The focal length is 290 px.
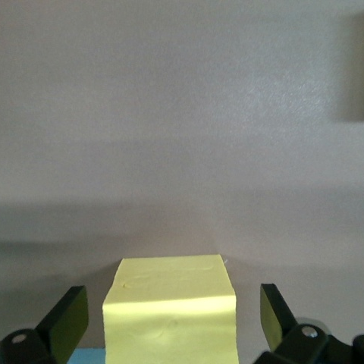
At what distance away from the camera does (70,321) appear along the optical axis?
12.9 cm

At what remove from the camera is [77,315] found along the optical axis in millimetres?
138

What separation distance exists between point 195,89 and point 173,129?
2.7 cm

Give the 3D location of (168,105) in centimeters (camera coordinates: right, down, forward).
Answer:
(-0.8, -4.6, 17.8)

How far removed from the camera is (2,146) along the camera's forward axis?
17.9 cm

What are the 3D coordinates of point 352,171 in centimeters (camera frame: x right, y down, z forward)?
(11.0, -0.7, 18.4)

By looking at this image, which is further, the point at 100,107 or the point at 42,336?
the point at 100,107

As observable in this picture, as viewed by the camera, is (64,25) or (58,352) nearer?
(58,352)

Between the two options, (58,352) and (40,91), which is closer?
(58,352)

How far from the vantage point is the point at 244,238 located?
0.187 metres

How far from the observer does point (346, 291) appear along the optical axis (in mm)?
191

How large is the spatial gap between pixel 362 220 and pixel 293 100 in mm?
91

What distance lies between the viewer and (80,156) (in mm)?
180

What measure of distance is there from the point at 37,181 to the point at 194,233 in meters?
0.101

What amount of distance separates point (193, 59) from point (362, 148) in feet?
0.399

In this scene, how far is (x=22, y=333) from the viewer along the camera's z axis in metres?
0.107

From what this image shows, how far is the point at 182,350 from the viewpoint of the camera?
126mm
